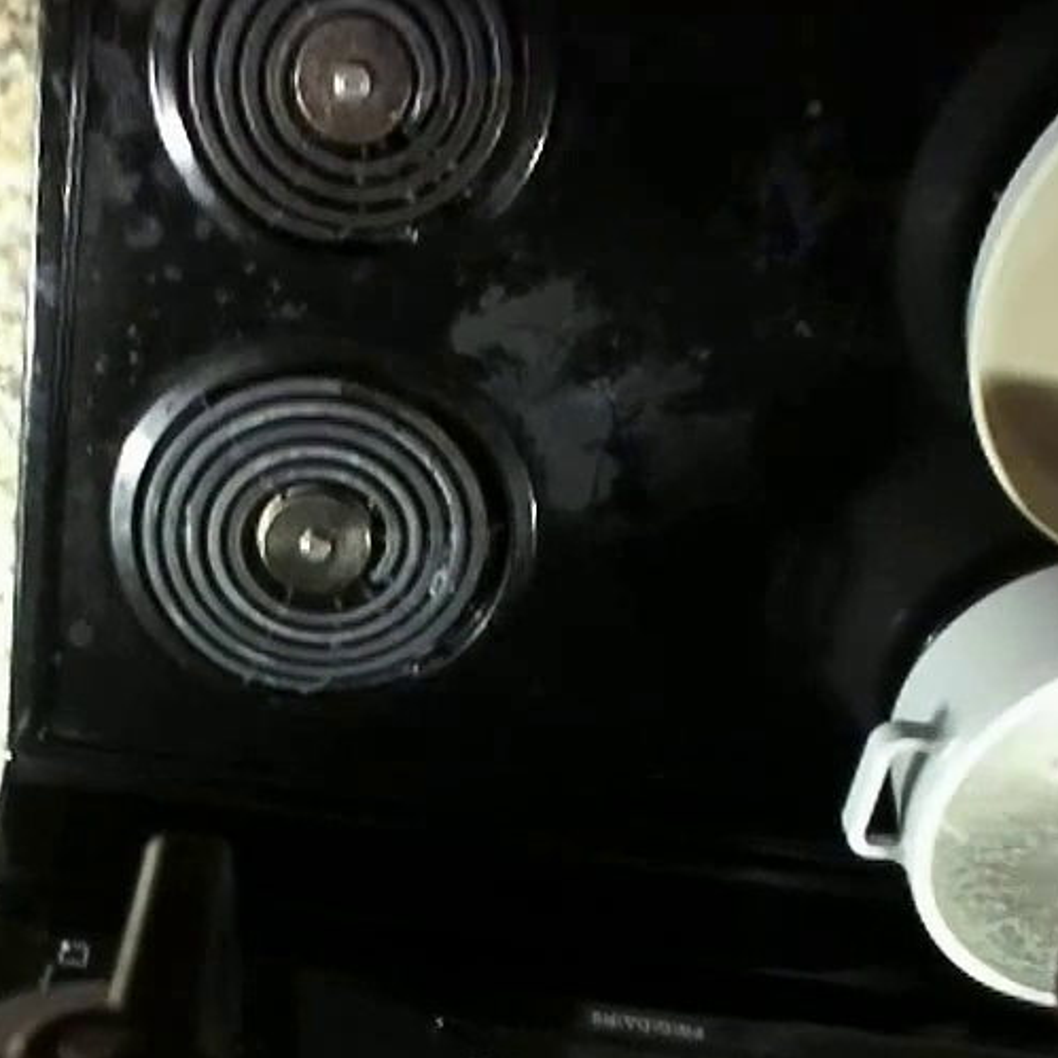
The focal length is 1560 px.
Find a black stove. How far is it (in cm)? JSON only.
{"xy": [514, 507], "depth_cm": 85.6}
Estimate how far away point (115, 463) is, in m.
0.840
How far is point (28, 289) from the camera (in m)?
0.793
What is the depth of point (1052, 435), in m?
0.804
